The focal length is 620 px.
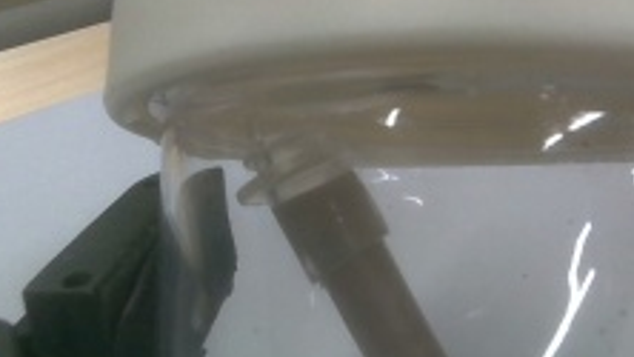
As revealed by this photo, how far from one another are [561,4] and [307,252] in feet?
0.111

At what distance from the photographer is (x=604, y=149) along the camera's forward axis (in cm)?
5.8

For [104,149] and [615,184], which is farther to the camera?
[104,149]

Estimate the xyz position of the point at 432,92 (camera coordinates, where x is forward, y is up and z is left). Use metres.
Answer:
(0.056, 0.008, -0.011)

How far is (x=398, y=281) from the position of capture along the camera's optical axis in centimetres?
6.1

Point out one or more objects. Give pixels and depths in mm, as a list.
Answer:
- stiff brownish tube (392, 318): 62 mm

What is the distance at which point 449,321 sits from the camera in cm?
6.1

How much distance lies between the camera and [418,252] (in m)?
0.060

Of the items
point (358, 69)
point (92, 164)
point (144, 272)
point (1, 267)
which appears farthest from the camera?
point (92, 164)

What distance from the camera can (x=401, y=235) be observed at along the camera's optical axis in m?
0.060

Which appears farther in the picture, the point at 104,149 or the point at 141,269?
the point at 104,149

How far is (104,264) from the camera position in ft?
0.239

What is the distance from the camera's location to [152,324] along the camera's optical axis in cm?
7.7

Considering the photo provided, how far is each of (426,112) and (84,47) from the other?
1.061 feet

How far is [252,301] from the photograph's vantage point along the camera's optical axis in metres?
0.068

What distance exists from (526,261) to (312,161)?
0.91 inches

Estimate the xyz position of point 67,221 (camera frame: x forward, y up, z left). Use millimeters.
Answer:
(206, -13, 79)

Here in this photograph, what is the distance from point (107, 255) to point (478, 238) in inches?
1.69
